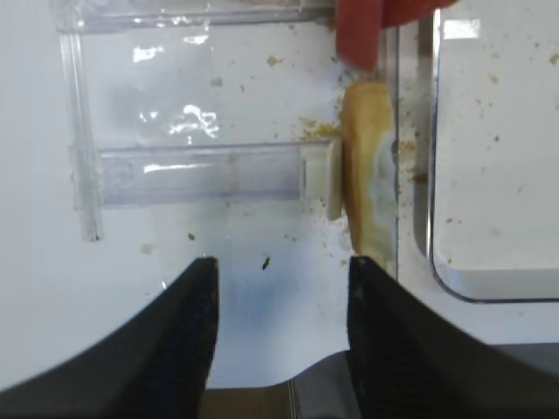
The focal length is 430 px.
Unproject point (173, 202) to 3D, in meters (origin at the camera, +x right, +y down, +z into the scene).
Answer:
(-0.064, 0.007, 0.255)

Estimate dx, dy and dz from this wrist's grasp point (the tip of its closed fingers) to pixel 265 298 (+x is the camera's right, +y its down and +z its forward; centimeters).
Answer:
(-1.1, 4.0, 14.4)

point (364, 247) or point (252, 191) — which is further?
point (252, 191)

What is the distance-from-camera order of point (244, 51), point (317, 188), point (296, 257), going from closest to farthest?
1. point (317, 188)
2. point (244, 51)
3. point (296, 257)

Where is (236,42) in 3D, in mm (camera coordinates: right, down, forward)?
(-25, -82, 239)

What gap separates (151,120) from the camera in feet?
0.81

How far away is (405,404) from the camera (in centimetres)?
7.3

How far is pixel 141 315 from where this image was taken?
86 millimetres

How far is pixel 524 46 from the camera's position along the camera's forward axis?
0.23 metres

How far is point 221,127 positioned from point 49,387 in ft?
0.65

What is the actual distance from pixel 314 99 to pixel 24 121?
0.17 meters

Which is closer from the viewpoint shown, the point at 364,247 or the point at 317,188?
the point at 364,247

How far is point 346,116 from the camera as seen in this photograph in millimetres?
188

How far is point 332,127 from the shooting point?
0.810 ft

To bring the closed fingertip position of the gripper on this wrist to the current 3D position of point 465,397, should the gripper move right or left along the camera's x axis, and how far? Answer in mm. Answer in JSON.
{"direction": "right", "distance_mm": 23}

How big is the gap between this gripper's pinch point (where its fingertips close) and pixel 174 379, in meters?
0.05

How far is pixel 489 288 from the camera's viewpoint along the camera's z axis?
24.7cm

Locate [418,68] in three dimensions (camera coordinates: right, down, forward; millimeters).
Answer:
(77, -68, 240)

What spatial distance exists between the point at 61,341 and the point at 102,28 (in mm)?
191

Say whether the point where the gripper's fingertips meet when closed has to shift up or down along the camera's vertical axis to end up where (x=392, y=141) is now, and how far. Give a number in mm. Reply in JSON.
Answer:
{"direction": "up", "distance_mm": 46}

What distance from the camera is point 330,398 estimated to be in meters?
0.28

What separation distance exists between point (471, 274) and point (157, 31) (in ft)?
0.75

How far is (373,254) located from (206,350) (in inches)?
3.70

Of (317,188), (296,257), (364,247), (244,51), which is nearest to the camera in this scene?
(364,247)

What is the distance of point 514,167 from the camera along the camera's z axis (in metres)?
0.25

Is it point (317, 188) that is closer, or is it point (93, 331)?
point (317, 188)

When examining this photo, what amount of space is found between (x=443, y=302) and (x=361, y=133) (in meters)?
0.15
